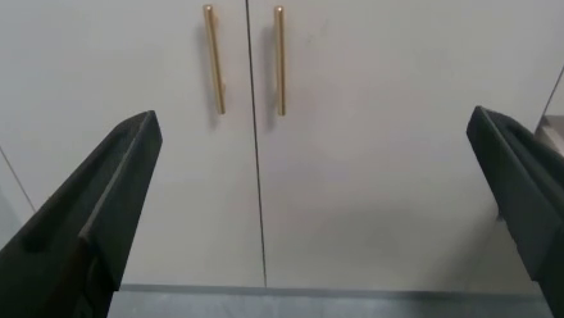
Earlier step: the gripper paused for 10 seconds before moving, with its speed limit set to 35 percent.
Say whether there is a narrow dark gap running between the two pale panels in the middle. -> Yes, there is.
Give me the range from the camera to the point at (213, 118). Use a full sentence. -> From the viewpoint of this photo, the point at (213, 118) is 59.4 cm away.
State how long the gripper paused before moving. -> 10 seconds
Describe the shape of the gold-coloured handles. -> They are long, thin, straight bars.
camera to the cabinet doors @ (390, 96) distance pls
Use a full sentence. -> From where the picture was taken, the cabinet doors @ (390, 96) are about 56.8 cm away.
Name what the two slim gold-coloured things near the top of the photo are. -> They are the handles of the cabinet doors.
Say the depth of the point at (0, 191). Use a full sentence. -> The distance between the lens and the point at (0, 191) is 69.1 cm.
